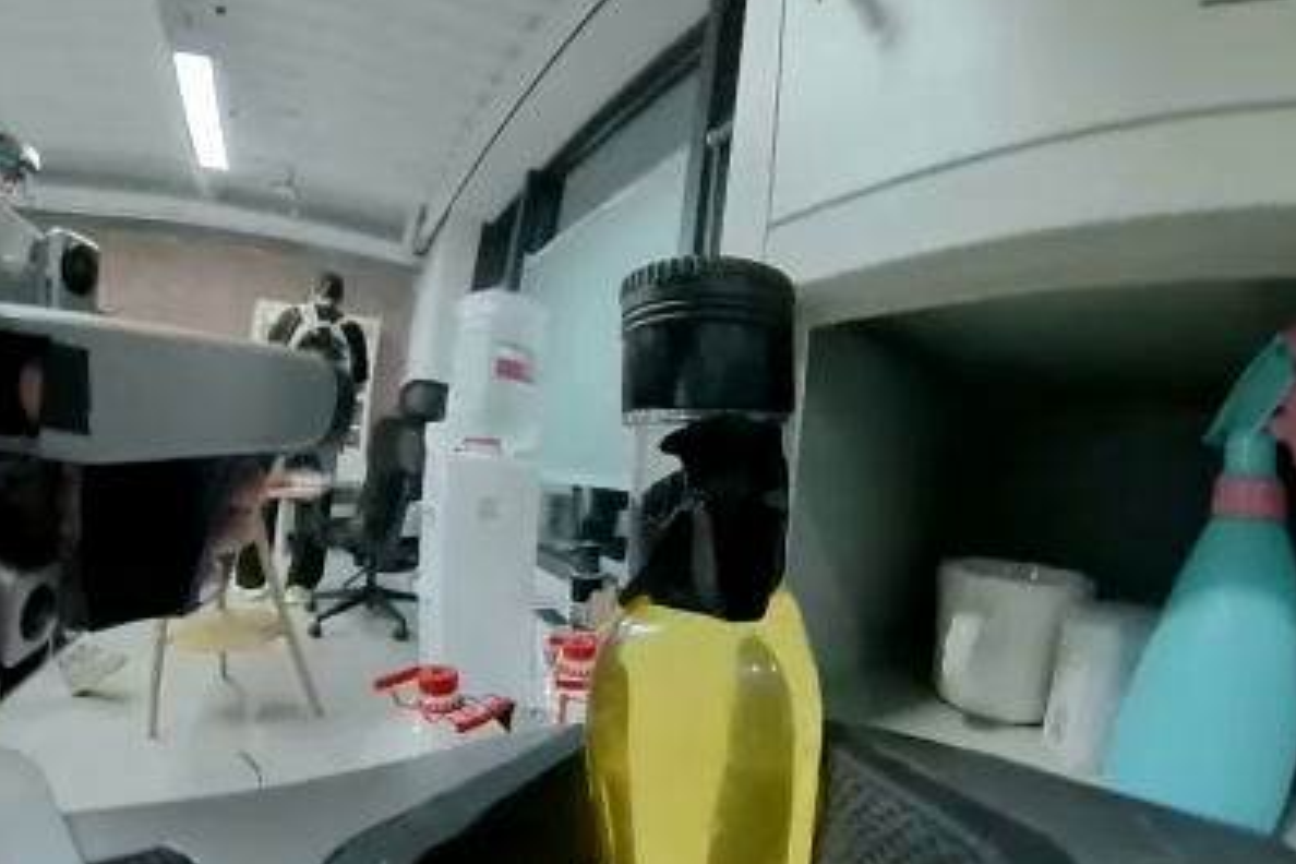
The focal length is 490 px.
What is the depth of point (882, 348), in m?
0.268
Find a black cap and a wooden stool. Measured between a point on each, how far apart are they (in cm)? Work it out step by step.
Black cap: pixel (705, 322), depth ≈ 8.5 cm
Wooden stool: pixel (266, 630), depth ≈ 114.8 cm
Difference in the image plane ≈ 137.4 cm
Depth difference = 114.8 − 8.5 = 106.3 cm
Distance = √(difference in the image plane² + depth difference²) = √(137.4² + 106.3²) = 173.7 cm
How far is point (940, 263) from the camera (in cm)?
15.0
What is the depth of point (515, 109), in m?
2.099
